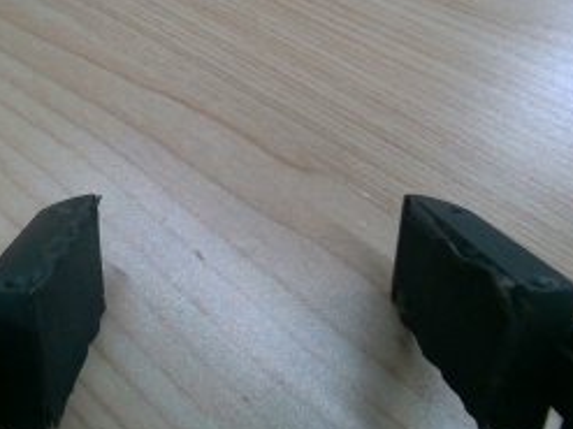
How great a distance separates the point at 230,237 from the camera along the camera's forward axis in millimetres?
118

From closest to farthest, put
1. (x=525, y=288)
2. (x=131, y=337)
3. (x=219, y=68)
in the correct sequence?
(x=525, y=288) → (x=131, y=337) → (x=219, y=68)

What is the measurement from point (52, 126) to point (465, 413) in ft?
0.39

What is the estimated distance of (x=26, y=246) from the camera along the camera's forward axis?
2.65 inches

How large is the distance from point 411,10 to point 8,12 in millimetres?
126

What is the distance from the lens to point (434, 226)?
3.37 inches

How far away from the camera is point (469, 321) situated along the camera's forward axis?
7.7 cm

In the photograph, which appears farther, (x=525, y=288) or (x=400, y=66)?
(x=400, y=66)

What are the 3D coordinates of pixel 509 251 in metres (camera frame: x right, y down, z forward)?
(0.031, 0.005, 0.077)

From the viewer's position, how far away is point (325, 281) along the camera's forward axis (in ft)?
0.38

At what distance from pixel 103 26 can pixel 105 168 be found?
53 mm

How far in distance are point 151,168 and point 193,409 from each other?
5.9 centimetres

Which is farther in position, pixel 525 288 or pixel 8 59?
pixel 8 59

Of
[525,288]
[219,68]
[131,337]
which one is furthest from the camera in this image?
[219,68]

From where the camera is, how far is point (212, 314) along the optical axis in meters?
0.11

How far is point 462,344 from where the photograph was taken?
7.9 cm

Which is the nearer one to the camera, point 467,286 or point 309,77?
point 467,286

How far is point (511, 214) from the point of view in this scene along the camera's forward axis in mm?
130

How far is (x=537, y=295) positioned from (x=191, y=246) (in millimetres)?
71

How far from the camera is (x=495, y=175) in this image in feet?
0.44

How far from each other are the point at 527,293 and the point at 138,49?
0.395 ft

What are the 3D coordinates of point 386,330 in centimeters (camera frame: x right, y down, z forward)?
(2.1, 2.5, 11.2)

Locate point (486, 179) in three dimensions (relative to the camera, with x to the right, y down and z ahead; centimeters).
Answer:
(4.9, -0.9, 13.4)
